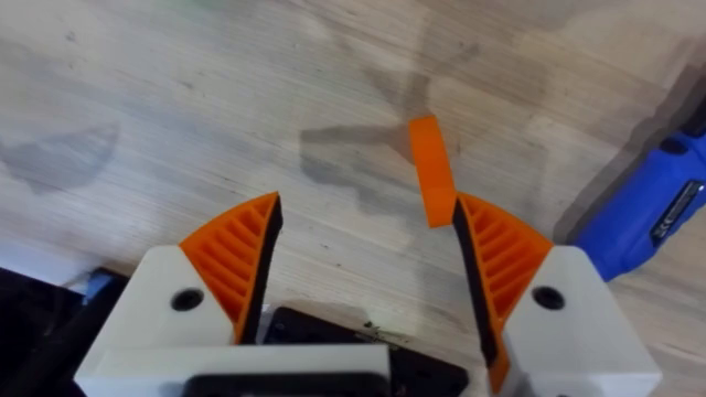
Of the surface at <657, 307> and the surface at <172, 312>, the surface at <657, 307> is lower.
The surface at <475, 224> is 7.2 inches above the table.
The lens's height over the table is 11.6 inches.
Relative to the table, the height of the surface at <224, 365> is 9.5 inches.
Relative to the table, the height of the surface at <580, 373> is 9.3 inches.
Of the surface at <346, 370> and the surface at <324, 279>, the surface at <324, 279> is lower.
